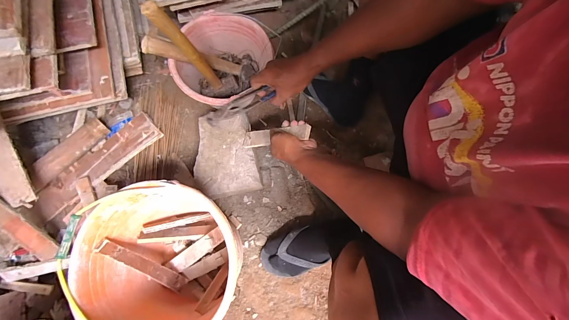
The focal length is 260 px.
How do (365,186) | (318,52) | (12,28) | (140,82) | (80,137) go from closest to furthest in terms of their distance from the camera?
(365,186), (318,52), (12,28), (80,137), (140,82)

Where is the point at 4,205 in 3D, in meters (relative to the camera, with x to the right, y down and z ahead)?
(-0.638, 0.103, 0.596)

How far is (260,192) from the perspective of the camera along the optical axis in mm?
727

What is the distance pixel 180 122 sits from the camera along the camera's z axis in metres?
0.781

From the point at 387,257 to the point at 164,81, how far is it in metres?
0.817

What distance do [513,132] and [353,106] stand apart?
60.3 cm

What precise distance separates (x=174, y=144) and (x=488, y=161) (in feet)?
2.409

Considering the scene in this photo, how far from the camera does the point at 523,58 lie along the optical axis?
213 millimetres

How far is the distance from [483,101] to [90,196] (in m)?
0.851

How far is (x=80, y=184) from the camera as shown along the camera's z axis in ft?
2.304

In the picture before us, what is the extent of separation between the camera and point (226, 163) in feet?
2.116

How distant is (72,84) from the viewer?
25.86 inches

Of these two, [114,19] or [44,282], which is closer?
[44,282]

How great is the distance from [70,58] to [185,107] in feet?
0.955

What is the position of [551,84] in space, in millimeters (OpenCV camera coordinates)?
(204, -57, 200)

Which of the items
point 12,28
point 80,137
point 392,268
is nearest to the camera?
point 392,268

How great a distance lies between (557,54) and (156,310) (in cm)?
71.0

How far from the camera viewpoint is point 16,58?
510 mm

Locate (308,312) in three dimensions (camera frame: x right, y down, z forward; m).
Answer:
(0.058, 0.376, 0.644)

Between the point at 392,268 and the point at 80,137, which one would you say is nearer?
the point at 392,268

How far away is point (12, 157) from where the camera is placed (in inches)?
24.58

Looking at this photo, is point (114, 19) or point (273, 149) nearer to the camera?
point (273, 149)

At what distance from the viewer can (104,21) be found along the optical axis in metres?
0.715
